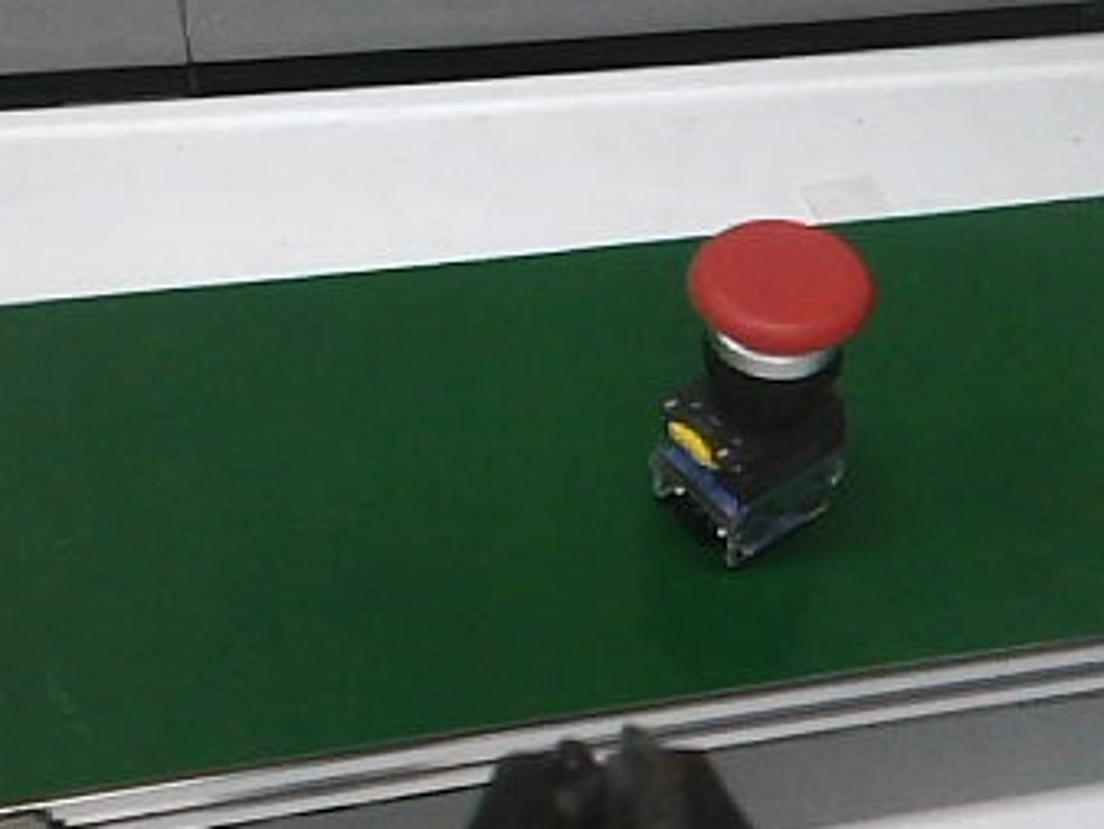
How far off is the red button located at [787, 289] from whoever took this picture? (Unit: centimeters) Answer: ~33.0 cm
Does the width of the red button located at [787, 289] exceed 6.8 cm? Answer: no
